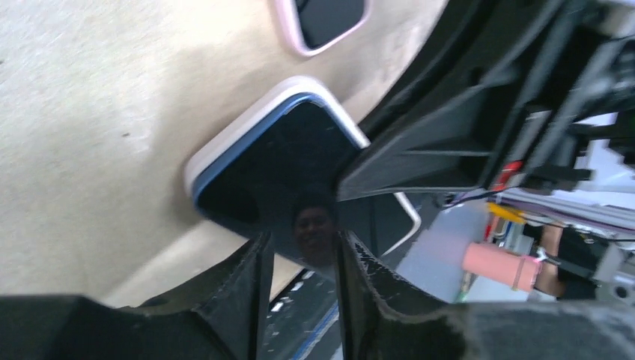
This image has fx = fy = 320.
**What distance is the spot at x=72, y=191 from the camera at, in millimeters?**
113 millimeters

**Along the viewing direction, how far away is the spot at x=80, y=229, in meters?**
0.117 meters

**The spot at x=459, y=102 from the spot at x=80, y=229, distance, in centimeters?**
16.1 centimeters

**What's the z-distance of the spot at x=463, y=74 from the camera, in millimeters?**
139 millimeters

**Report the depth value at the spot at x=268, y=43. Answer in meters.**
0.165 meters

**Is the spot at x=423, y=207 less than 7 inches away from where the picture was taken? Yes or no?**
no

